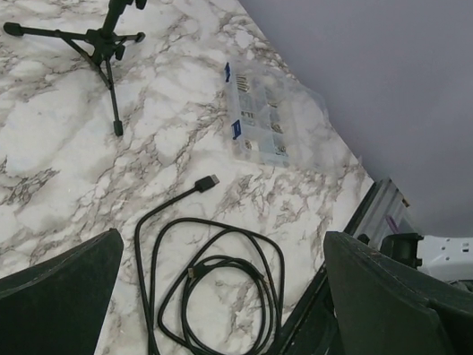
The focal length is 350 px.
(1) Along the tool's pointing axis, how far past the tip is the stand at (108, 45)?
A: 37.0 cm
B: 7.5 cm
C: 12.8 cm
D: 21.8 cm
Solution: A
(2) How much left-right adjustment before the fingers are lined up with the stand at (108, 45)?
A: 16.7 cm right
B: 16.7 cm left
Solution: B
